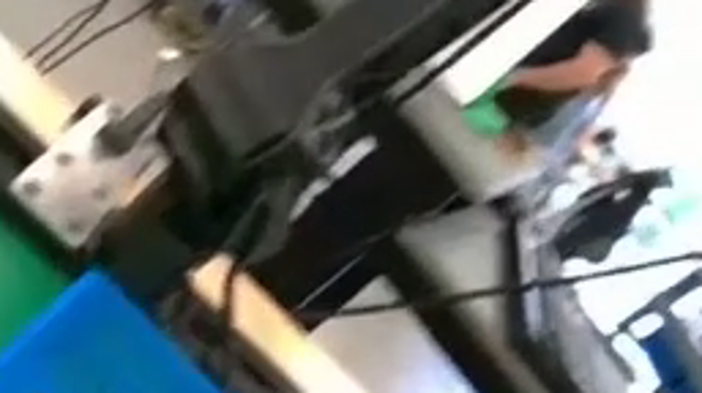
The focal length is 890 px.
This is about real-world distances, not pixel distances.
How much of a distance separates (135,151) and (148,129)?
0.03 meters

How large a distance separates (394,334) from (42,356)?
1.618 feet

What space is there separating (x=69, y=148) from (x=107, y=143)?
0.130ft

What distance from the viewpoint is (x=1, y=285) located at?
0.43 m

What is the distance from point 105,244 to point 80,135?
0.11 metres

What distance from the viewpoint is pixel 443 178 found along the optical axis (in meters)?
0.89

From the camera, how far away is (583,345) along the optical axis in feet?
3.33

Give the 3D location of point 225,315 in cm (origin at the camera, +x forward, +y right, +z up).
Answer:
(52.1, -7.6, -7.1)

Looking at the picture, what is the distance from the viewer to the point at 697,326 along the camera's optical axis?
442.8cm

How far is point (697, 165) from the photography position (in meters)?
3.89

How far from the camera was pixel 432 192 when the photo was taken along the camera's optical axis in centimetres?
89.0

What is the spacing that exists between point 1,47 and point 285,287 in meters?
0.42

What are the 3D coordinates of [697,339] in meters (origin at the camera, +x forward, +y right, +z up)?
(4.355, 1.670, -0.703)

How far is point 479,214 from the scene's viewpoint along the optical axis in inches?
46.33

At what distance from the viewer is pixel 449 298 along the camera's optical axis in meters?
0.85

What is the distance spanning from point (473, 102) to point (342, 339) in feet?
1.57

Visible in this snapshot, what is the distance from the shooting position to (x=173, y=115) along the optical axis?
48.5 cm

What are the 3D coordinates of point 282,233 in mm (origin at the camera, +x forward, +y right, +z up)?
(498, -39, -22)
